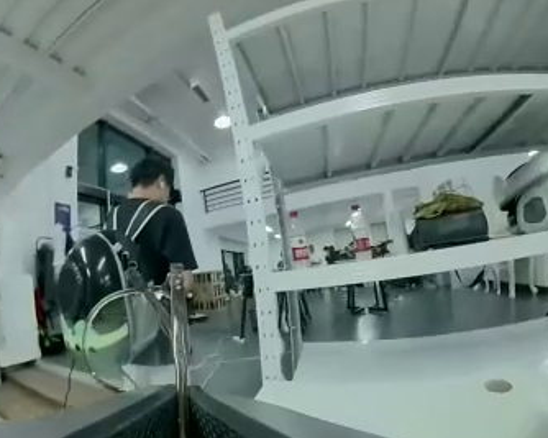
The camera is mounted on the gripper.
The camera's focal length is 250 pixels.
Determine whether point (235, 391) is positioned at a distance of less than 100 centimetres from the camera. no
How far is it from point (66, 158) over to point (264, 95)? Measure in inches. around 146.7 inches
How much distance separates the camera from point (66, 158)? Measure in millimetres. around 3042 millimetres
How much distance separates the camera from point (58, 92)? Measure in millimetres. around 1599 millimetres
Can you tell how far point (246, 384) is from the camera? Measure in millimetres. around 1496 millimetres
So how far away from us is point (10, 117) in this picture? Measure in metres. around 1.515 metres
